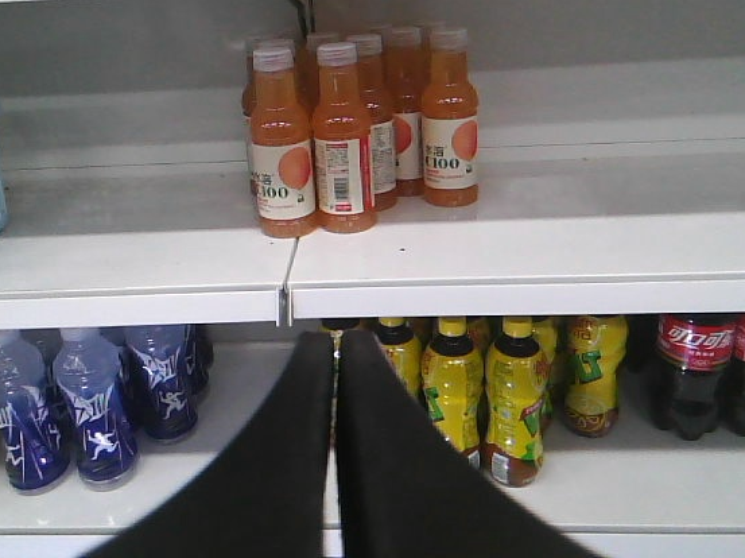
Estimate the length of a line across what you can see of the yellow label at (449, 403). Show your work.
True span: about 5.4 cm
Edge pixels: (427, 403), (477, 405)
Span in pixels = sqrt((477 - 427)^2 + (405 - 403)^2) = 50 px
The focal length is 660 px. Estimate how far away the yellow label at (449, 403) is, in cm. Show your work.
Depth = focal length * true span / span in pixels = 660 * 5.4 / 50 = 71.3 cm
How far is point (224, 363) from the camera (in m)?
1.015
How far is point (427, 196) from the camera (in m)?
0.781
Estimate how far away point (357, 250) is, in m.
0.676
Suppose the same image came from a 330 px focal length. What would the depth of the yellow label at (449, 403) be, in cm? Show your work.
Depth = focal length * true span / span in pixels = 330 * 5.4 / 50 = 35.6 cm
